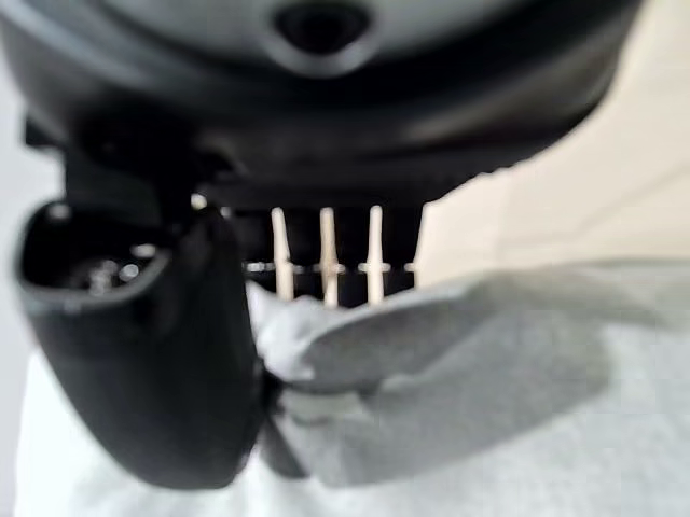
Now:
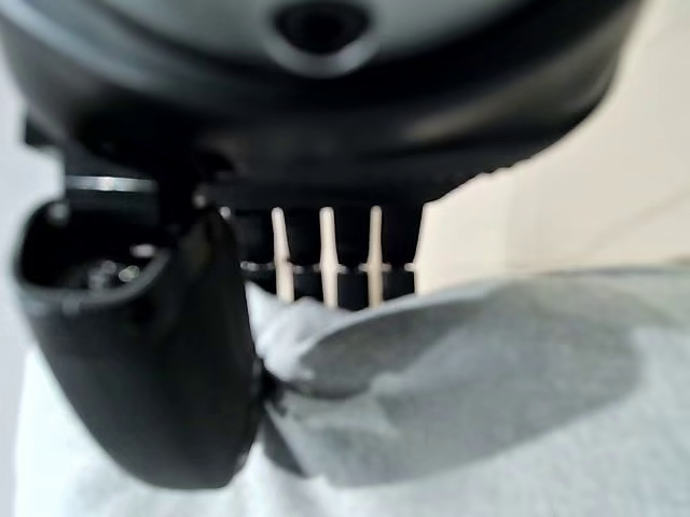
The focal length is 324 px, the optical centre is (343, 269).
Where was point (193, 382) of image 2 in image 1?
on the gripper
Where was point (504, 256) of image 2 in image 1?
hidden
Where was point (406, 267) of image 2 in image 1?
on the gripper
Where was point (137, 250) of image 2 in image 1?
on the gripper
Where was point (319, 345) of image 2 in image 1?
moved
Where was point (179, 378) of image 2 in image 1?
on the gripper
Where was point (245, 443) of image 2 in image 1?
on the gripper
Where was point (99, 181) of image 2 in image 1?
moved
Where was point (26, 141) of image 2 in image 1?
on the gripper
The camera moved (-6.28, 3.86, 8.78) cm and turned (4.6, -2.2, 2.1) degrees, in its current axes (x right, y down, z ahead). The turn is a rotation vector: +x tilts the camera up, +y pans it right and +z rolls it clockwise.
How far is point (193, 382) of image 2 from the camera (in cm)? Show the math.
In image 1: it moves with the camera, so can't triangulate
Depth ≈ 7.5 cm
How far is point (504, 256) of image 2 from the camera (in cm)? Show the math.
In image 1: hidden, so can't triangulate
Depth ≈ 34.4 cm
